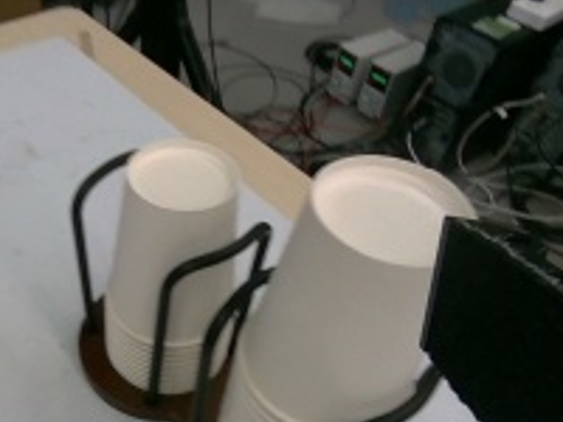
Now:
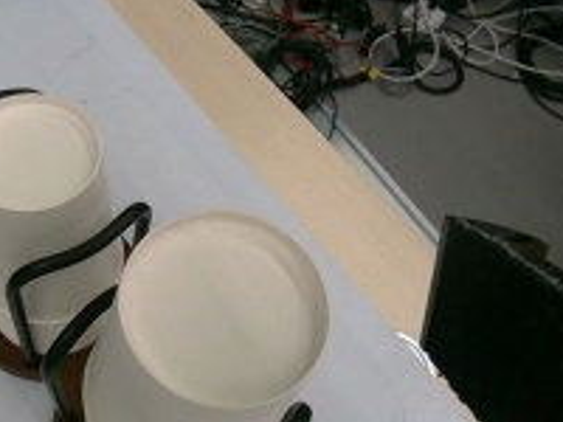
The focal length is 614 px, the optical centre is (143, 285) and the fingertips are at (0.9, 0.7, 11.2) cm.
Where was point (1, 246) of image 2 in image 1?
[158, 247]
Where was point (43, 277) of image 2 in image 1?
[192, 275]
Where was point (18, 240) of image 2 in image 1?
[172, 242]
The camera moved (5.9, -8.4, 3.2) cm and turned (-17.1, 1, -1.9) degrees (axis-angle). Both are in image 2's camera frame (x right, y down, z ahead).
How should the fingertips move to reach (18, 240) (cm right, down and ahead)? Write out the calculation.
Same point in image 1: (172, 242)
Lens distortion: small
Without the rotation = (172, 242) rotated by (17.1, -1, 1.9) degrees = (168, 49)
Disparity in y = 49 - 240 = -191 px
Pixels from centre = 49 - 285 = -236 px
Depth = (focal length * move down - pixels from centre * move ahead) / disparity = (614 * (-8.4) - (-236) * 3.2) / (-191) = (-5157.6 - (-755.2)) / (-191) = -4402.4 / (-191) = 23.0 cm
Right of the camera = (x - centre x) * depth / focal length = (18 - 143) * 23.0 / 614 = -4.7 cm
Down from the camera = (y - centre y) * depth / focal length = (240 - 285) * 23.0 / 614 = -1.7 cm
From the fingertips = (right, down, depth) - fingertips = (-4.7, -1.7, 23.0) - (0.9, 0.7, 11.2) = (-5.6, -2.4, 11.8) cm
Is that point where the fingertips would close? no
